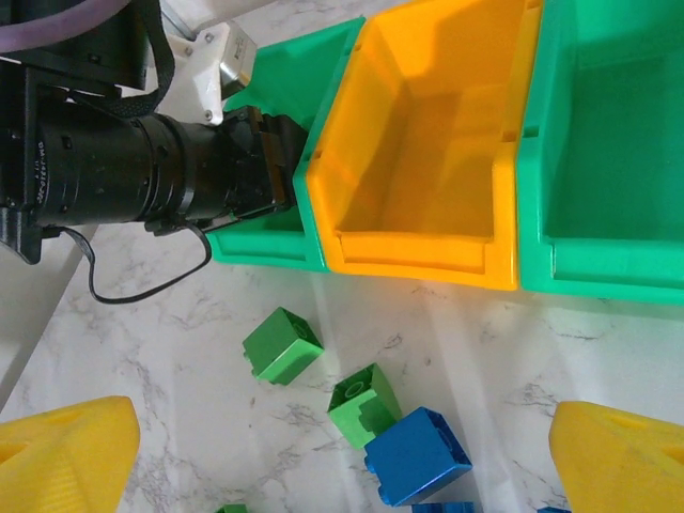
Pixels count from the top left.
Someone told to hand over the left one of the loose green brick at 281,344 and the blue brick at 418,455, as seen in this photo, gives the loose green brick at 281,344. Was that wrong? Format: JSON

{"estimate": "no"}

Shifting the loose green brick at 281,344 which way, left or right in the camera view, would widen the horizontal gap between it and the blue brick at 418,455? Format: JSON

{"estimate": "left"}

